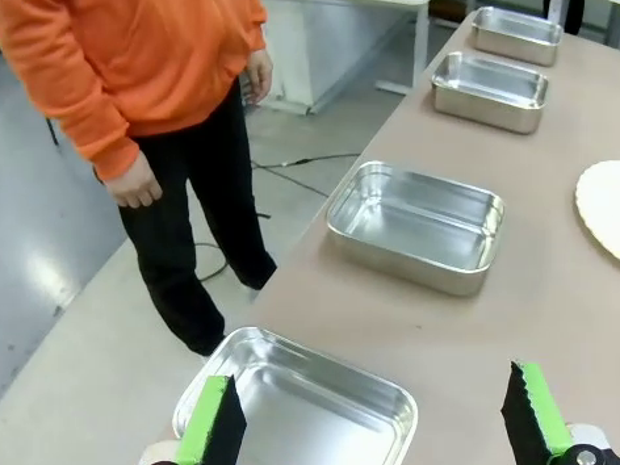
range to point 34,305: 162 centimeters
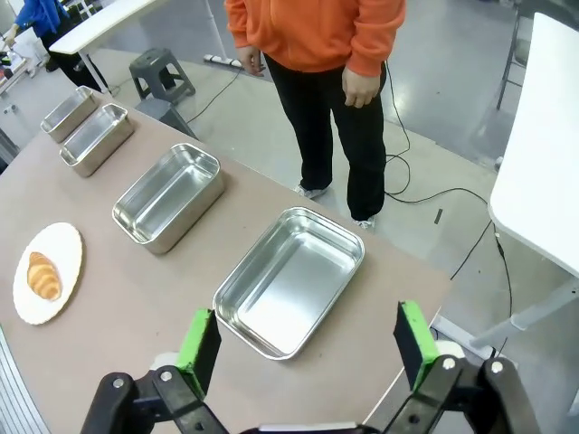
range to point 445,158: 153 centimeters
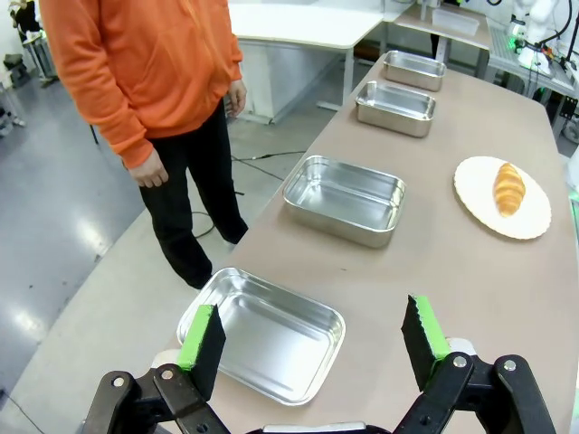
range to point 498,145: 67 centimeters
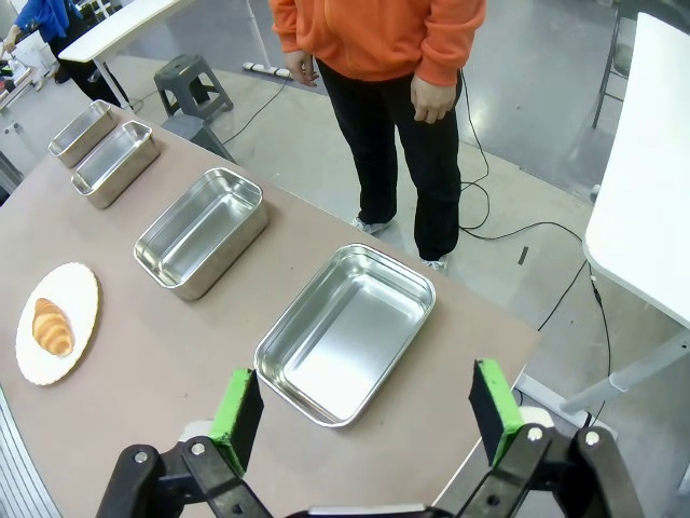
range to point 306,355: 43 centimeters
